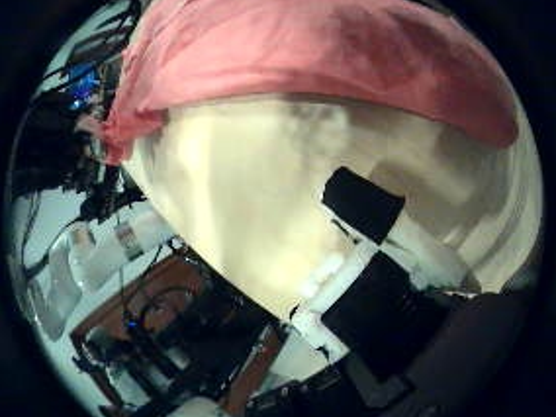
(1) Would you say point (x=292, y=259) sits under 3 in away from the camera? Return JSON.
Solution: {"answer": false}
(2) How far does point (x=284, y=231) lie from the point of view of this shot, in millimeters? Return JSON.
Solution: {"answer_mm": 126}
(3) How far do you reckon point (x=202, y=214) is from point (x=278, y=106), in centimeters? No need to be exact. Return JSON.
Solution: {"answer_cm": 16}
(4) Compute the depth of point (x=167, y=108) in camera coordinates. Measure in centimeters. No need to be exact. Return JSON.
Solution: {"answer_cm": 14}
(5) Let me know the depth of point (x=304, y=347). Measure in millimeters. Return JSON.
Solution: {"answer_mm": 184}
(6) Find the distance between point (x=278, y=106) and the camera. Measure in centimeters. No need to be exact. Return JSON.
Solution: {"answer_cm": 9}
